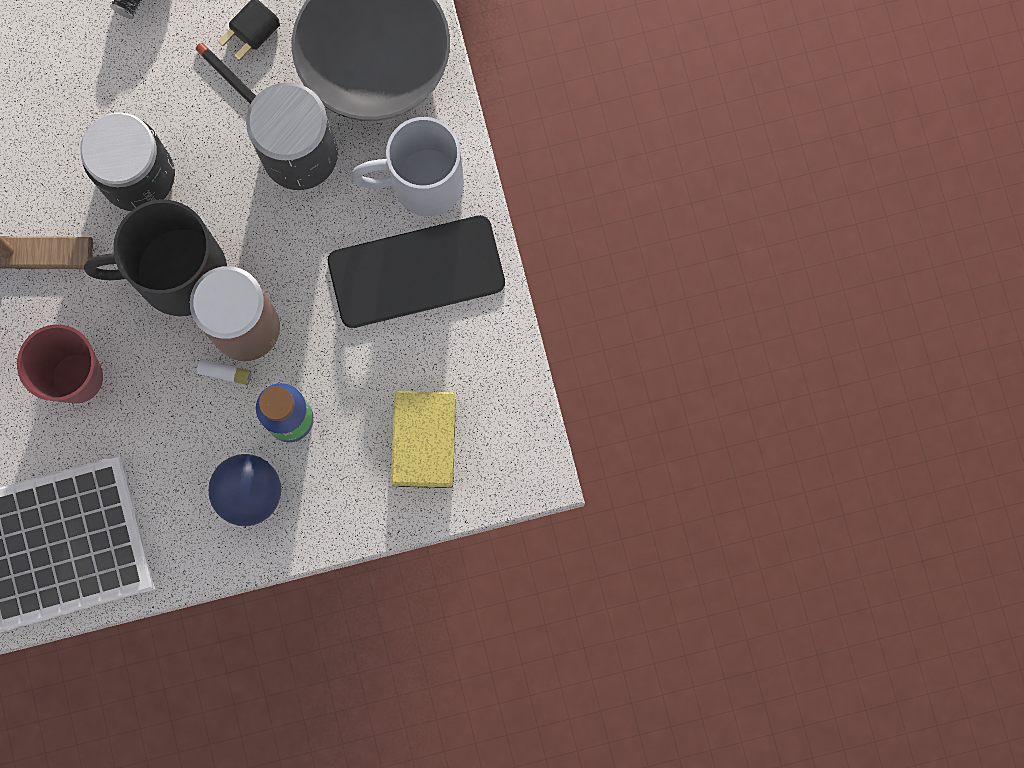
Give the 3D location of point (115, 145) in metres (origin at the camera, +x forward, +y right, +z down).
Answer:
(1.701, -0.364, -0.219)

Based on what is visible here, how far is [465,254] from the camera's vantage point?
1.771m

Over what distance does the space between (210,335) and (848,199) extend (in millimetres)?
1363

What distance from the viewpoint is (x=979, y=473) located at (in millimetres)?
2681

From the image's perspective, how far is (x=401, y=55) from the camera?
1808 millimetres

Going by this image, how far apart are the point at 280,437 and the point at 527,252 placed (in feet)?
3.531

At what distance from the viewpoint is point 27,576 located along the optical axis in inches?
67.47

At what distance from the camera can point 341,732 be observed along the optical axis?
2.626m

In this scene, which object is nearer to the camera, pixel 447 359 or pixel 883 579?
pixel 447 359

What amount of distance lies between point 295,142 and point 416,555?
108.9cm

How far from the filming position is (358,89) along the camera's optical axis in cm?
180.2

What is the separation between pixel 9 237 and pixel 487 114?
1.127 meters

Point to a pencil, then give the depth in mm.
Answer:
(225,72), 1801 mm

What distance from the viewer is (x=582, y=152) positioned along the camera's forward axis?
276.4cm

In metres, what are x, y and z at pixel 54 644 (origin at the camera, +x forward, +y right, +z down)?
(2.648, -0.654, 0.373)

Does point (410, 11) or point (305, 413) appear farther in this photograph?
point (410, 11)

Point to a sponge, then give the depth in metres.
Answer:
(423, 439), 1.725 metres

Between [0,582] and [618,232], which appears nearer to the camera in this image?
[0,582]

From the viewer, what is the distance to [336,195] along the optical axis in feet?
5.871
